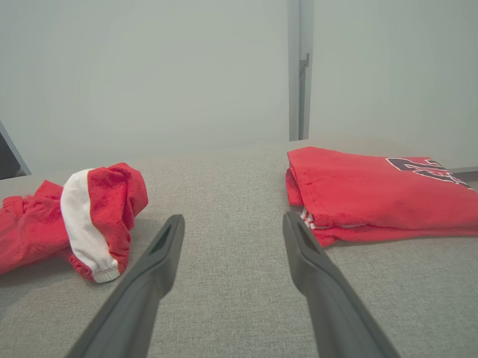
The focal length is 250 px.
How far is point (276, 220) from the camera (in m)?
0.29
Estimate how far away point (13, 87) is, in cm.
75.1
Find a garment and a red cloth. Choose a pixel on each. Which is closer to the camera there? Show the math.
Garment: pixel (69, 223), depth ≈ 22.2 cm
Red cloth: pixel (373, 198), depth ≈ 25.3 cm
Depths: 22.2 < 25.3
Closer: garment
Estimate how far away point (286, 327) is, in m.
0.20
